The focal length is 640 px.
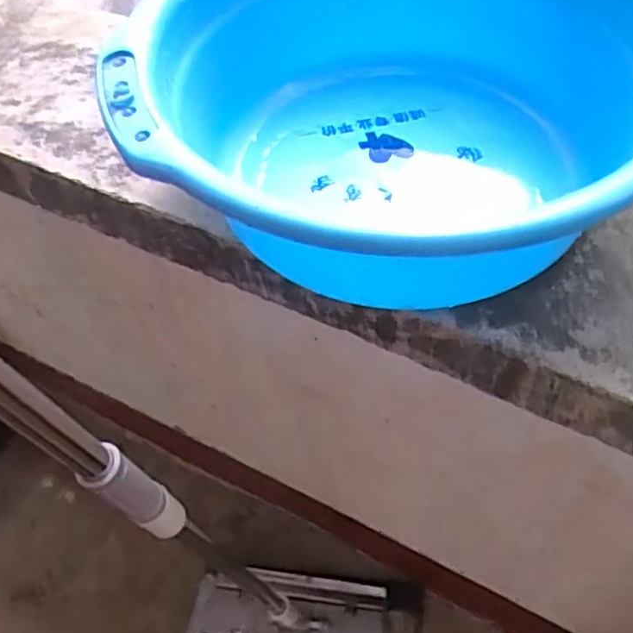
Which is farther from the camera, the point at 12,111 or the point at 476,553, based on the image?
the point at 476,553

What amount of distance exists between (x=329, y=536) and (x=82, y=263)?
0.640 m

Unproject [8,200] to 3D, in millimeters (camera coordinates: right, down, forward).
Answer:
(-344, -130, 724)

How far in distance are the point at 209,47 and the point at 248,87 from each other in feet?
0.142

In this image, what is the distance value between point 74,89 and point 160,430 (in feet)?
2.567

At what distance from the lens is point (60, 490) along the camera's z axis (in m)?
1.215

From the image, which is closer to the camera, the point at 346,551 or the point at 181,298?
the point at 181,298

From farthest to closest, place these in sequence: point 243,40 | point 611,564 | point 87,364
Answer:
1. point 87,364
2. point 611,564
3. point 243,40

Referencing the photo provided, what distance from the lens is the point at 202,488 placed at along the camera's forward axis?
1.207 meters

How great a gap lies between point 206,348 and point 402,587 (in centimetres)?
56.7

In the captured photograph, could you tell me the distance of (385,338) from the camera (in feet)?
1.391

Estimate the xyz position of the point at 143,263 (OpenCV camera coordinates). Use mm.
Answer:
(-178, -55, 664)

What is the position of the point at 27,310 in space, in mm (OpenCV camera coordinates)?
(-423, -10, 953)

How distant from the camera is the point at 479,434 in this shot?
0.567 meters

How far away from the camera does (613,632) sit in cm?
77.5

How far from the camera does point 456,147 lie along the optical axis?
45.5 cm

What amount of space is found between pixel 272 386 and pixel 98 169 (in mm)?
353

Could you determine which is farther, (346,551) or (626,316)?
(346,551)

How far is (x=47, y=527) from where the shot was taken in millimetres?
1159

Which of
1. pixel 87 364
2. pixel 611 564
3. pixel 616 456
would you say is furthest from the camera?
pixel 87 364

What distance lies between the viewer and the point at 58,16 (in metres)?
0.590

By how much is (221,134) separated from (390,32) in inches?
5.94

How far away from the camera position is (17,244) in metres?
0.800
